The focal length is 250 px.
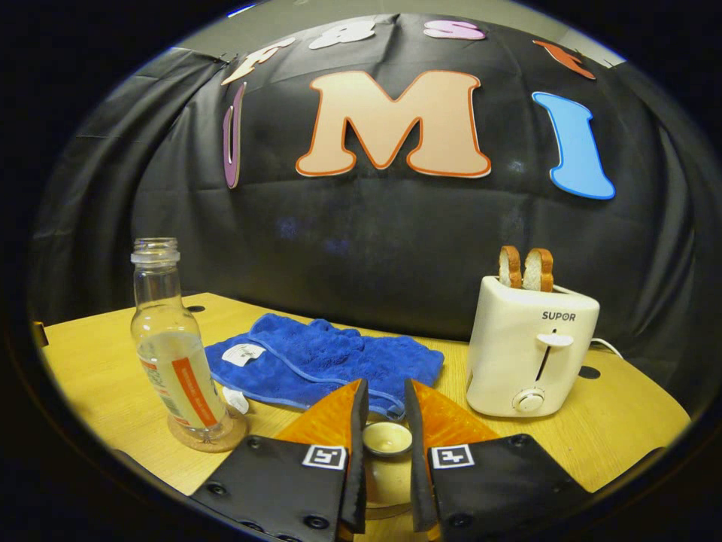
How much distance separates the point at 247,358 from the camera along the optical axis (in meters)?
0.32

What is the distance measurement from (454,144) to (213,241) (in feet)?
2.21

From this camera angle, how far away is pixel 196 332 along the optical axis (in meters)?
0.15

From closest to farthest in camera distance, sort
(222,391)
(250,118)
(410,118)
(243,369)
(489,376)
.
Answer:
1. (489,376)
2. (222,391)
3. (243,369)
4. (410,118)
5. (250,118)

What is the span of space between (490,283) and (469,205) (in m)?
0.18

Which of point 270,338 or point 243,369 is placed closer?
point 243,369

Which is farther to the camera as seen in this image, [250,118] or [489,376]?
[250,118]

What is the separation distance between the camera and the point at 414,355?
0.31m

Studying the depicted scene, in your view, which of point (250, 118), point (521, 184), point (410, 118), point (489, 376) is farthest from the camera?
point (250, 118)

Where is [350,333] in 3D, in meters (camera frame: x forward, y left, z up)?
(0.438, 0.022, -0.134)

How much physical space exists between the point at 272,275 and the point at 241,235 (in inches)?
5.84

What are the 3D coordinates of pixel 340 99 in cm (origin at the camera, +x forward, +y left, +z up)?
(39.3, 6.1, 42.1)

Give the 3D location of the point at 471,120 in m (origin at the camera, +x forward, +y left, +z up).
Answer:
(0.335, -0.199, 0.333)

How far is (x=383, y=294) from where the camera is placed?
18.74 inches

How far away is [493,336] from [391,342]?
0.18 m

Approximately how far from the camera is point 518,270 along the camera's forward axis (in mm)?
253

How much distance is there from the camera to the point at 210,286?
0.67 m

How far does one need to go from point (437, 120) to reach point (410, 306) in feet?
1.39

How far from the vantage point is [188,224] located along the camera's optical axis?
0.65 m

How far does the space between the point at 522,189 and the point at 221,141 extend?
80.9 centimetres

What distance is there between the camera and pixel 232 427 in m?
0.17

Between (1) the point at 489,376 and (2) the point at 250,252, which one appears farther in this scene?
(2) the point at 250,252

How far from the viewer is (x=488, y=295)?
0.822 ft
